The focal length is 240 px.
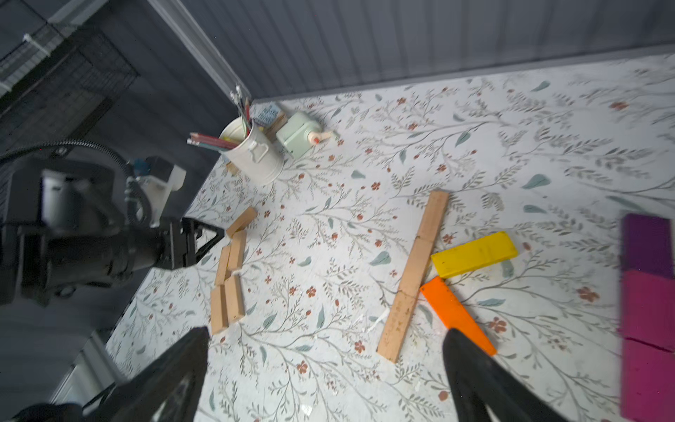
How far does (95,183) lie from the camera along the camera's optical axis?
9.08 inches

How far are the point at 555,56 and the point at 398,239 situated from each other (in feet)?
1.256

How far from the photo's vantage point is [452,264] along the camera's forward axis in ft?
0.987

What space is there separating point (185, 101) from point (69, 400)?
0.699m

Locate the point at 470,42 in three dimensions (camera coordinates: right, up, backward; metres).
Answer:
(0.256, 0.272, -0.419)

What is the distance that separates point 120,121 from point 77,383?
0.553 m

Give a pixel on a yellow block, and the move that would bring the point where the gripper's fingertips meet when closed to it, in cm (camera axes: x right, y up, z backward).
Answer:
(474, 254), offset (18.4, -0.5, -20.1)

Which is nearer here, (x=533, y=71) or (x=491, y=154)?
(x=491, y=154)

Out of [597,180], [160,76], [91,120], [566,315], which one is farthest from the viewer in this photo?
[160,76]

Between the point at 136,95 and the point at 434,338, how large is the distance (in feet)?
2.533

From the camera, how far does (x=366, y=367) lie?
30.2 cm

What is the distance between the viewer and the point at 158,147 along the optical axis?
62.2 centimetres

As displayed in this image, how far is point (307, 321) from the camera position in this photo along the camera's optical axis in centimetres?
36.3

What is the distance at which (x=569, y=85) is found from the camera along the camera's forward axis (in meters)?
0.355

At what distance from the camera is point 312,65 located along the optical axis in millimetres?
607

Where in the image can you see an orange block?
(457, 314)

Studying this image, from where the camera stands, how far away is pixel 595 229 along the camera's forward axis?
0.268 m

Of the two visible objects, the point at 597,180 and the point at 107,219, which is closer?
the point at 107,219

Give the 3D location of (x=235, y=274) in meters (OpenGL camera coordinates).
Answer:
(-0.175, -0.120, -0.454)
